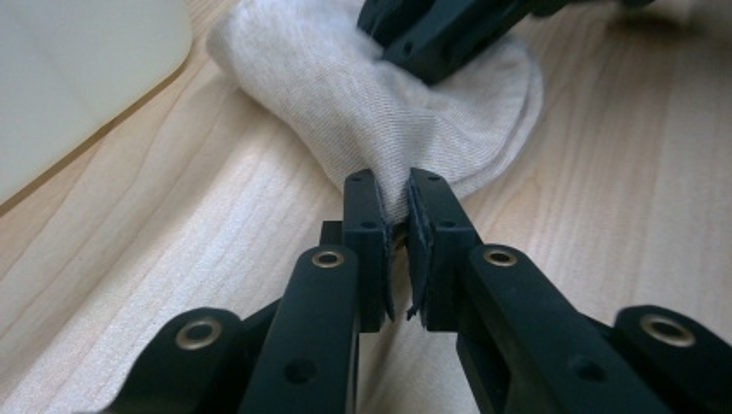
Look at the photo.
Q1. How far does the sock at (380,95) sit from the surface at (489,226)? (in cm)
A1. 5.4

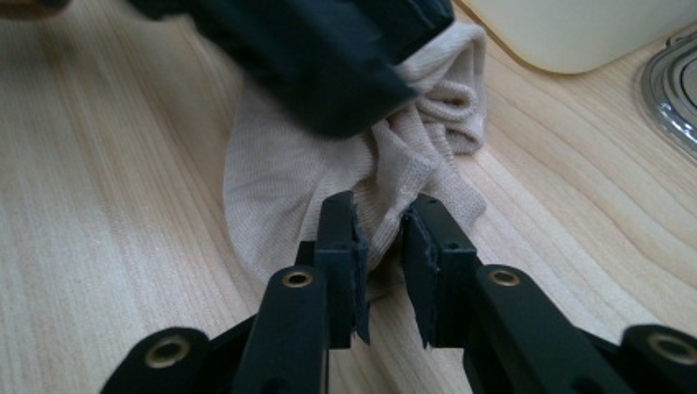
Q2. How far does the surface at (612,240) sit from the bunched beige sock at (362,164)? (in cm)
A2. 9.1

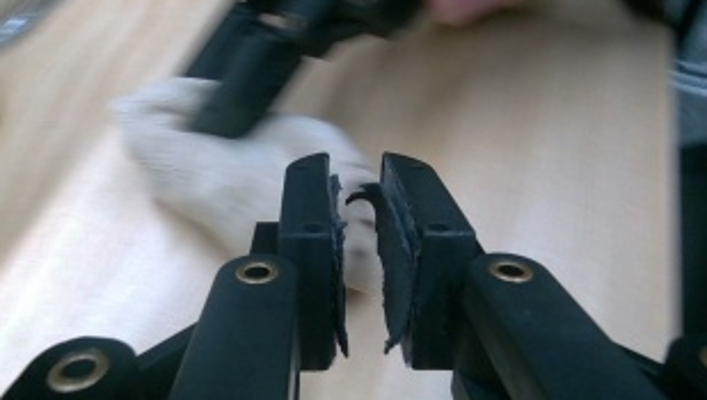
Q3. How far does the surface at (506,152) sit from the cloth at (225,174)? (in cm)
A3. 10.8

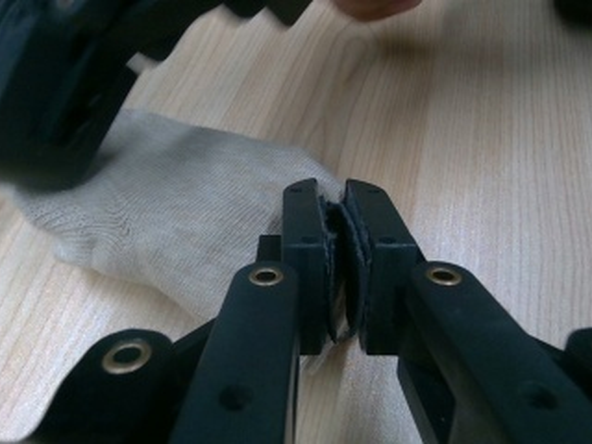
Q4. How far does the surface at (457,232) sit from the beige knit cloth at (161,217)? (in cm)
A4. 8.9

